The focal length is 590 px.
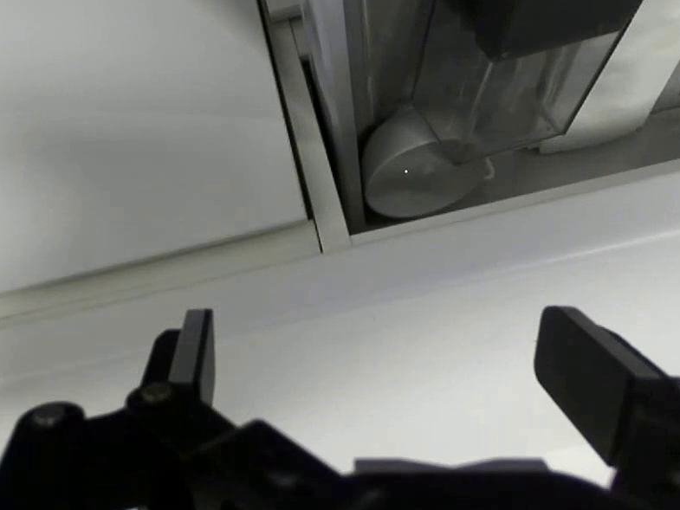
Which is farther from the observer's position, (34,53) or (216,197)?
(34,53)

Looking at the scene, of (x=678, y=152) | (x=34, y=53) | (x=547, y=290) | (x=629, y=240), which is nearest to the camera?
(x=629, y=240)

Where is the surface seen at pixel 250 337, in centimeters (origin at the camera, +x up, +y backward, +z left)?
(-4.6, -32.8, 5.0)

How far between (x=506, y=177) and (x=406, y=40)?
0.170 metres

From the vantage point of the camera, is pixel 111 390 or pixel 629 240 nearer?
pixel 629 240

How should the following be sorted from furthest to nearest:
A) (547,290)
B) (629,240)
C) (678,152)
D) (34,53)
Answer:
(678,152) > (34,53) > (547,290) > (629,240)

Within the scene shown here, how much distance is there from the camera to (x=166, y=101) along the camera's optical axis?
1.326 feet

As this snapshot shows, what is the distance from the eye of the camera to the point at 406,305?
1.081ft

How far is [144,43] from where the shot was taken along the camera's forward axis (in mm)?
430

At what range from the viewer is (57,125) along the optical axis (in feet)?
1.319

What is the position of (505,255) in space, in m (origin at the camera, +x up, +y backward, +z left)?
(0.000, -0.324, -0.084)

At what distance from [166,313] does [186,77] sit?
0.183m

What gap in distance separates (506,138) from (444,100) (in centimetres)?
5.2

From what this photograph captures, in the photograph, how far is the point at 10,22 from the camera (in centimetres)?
44.9

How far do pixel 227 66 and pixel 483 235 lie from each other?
21.6 cm

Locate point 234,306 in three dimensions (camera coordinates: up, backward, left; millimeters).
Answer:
(-29, -323, 59)

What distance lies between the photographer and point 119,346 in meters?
0.323

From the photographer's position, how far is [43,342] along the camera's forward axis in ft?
1.057

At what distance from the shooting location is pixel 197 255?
0.355m

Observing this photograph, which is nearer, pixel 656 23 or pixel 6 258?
pixel 6 258

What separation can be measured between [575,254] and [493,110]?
0.426ft

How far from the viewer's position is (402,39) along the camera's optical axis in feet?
1.399

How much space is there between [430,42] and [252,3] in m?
0.139
